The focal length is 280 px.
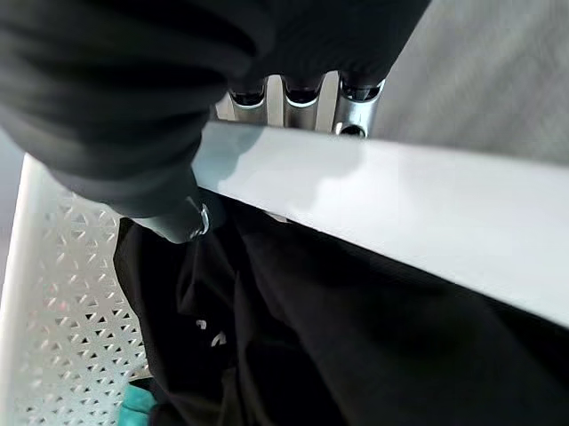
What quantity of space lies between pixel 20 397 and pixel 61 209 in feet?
0.428

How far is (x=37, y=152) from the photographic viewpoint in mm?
59

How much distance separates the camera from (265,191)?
3.90 inches

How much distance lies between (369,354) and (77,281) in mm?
162

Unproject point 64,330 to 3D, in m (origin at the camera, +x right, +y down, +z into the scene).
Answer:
(-0.120, 0.061, 0.164)

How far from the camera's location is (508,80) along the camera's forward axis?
492 mm

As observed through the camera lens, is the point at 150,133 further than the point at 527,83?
No

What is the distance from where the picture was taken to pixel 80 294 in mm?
166

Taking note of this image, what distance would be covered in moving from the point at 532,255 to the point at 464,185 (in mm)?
21

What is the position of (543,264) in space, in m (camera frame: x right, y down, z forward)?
(0.061, 0.009, 0.062)

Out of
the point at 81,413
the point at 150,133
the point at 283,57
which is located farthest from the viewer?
the point at 81,413

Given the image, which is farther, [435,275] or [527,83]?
[527,83]

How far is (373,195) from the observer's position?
79mm

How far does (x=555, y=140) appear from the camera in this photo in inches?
17.70

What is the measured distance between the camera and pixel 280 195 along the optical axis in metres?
0.096

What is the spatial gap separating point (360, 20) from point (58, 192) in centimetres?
14.9

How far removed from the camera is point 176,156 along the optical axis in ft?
0.222

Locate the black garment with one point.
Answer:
(311, 337)
